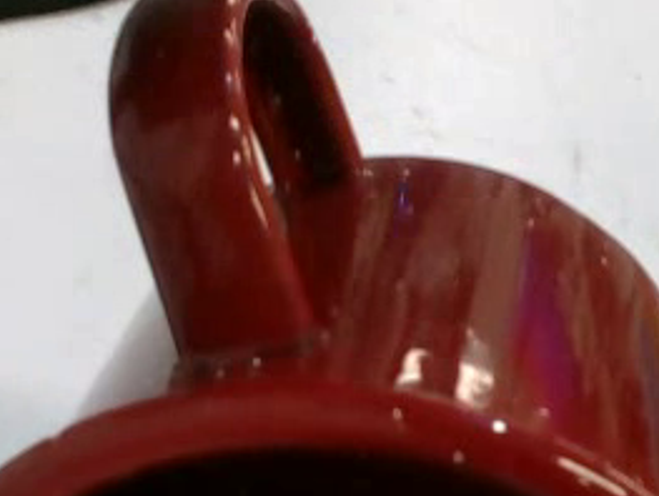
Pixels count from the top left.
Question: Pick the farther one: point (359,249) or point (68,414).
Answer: Point (68,414) is the farther one.

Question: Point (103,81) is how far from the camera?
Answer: It's about 479 millimetres away.

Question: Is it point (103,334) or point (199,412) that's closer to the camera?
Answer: Point (199,412) is the nearer one.

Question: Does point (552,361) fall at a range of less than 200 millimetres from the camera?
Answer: yes

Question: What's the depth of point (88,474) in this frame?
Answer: It's 122 millimetres away.

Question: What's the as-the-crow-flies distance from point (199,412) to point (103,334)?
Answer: Around 269 millimetres, point to point.

